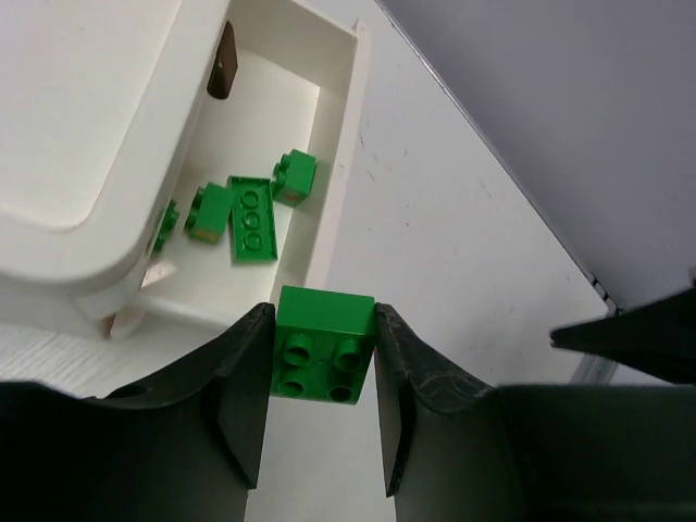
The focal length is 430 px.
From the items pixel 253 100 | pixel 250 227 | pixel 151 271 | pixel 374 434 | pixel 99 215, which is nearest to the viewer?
pixel 99 215

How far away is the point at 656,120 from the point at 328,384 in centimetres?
53.8

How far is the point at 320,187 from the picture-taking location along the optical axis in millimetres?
301

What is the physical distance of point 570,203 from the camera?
2.005 feet

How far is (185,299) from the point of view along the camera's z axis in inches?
11.40

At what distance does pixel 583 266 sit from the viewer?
0.63 metres

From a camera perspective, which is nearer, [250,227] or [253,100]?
[250,227]

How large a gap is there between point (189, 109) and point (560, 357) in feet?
1.81

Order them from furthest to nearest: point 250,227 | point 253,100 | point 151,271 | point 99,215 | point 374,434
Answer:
point 374,434 → point 253,100 → point 250,227 → point 151,271 → point 99,215

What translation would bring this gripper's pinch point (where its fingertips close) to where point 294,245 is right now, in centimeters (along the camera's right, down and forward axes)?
(-2.8, -3.1, 15.9)

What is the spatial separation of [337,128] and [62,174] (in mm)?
209

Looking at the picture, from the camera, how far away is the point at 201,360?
0.301ft

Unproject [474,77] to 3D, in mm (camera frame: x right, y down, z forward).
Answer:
(186, -259, 586)

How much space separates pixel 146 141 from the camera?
139 millimetres

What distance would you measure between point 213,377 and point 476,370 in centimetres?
45.4

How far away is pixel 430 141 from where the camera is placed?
0.54m

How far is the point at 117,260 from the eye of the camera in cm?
12.6

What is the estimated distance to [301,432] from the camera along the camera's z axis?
1.265 ft

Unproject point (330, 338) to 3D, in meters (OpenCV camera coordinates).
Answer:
(-0.003, 0.023, 0.132)

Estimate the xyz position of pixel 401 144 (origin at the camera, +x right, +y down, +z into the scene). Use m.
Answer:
(0.075, -0.146, 0.516)

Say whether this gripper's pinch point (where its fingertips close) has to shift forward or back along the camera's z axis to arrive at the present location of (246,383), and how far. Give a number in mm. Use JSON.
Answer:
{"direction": "back", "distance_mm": 49}

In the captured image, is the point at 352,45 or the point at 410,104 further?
the point at 410,104

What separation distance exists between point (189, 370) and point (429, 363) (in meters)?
0.05

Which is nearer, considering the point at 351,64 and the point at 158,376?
the point at 158,376

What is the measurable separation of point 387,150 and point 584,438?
0.50 m

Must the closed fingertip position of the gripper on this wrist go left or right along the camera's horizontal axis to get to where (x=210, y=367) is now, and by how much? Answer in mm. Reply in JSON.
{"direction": "left", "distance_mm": 21}

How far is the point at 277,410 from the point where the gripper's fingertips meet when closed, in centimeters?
26.2
